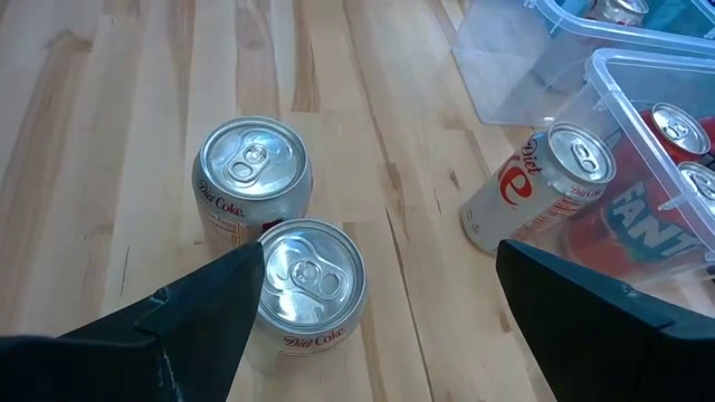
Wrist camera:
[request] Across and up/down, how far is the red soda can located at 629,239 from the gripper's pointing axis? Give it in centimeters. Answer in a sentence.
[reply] The gripper should go 21.5 centimeters right and 7.8 centimeters down.
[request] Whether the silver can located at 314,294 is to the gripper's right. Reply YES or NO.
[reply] NO
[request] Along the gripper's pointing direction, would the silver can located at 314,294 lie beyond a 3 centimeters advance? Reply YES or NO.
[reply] YES
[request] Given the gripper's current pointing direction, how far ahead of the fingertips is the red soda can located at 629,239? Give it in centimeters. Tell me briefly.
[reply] Roughly 17.0 centimeters.
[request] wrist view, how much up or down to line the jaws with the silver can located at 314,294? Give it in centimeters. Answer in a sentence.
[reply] Offset is 4.1 centimeters down.
